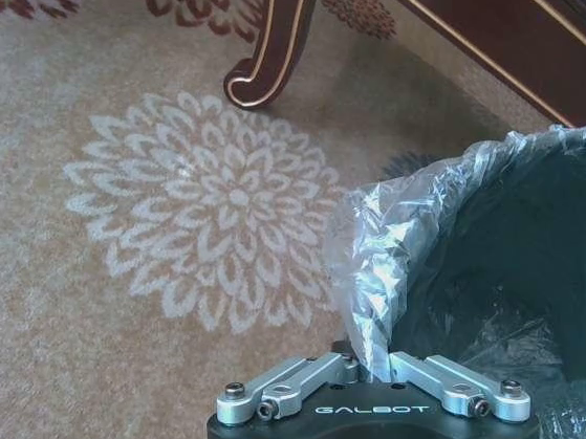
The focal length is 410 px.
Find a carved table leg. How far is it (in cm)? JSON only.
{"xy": [257, 80], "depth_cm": 70.1}
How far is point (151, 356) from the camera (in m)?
0.48
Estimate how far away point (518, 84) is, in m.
0.60
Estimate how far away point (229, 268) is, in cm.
58.0
